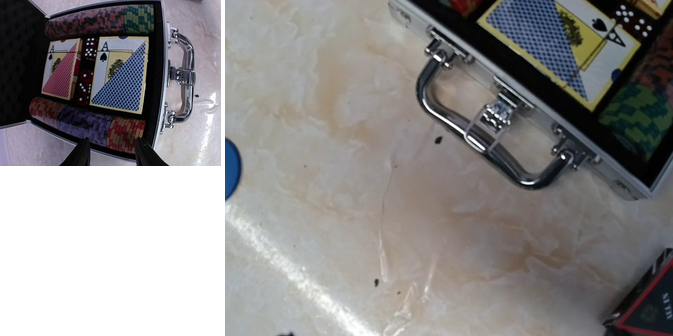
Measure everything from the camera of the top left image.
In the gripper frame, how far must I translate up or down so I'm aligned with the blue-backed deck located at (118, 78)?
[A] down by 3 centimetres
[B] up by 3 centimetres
B
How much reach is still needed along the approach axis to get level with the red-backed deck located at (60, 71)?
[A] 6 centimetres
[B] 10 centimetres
B
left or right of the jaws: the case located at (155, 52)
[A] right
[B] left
A
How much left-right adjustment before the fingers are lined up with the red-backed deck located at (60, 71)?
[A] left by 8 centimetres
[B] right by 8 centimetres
A
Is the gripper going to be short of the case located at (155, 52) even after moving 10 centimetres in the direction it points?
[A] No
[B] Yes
A
